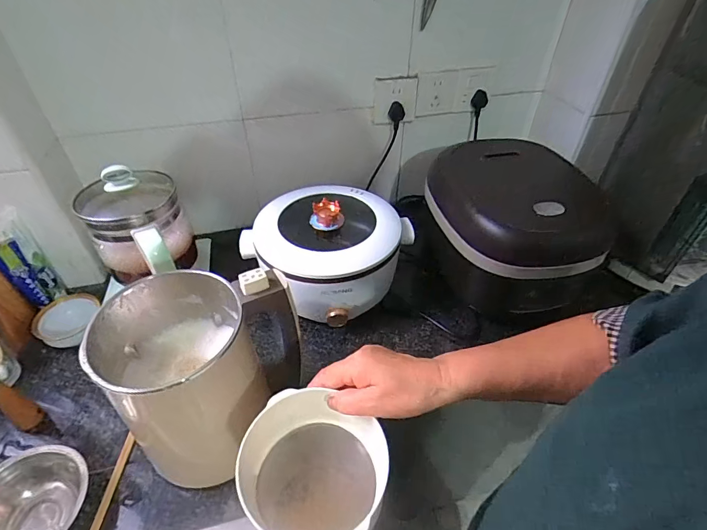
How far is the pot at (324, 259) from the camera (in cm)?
70.8
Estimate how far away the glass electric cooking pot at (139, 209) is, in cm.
64.7
